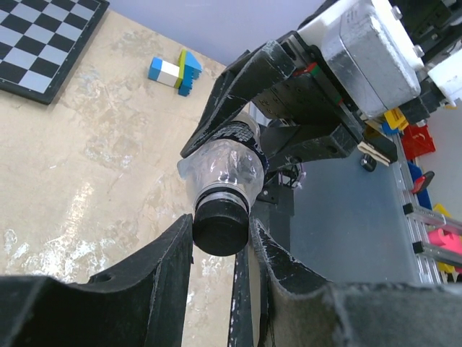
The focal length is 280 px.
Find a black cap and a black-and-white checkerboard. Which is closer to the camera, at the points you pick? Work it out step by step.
Black cap: pixel (220, 225), depth: about 13.8 cm
Black-and-white checkerboard: pixel (45, 34), depth: about 50.6 cm
Comparison: 13.8 < 50.6
Answer: black cap
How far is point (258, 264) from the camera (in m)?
0.086
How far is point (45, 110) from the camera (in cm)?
46.2
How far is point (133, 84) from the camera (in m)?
0.571
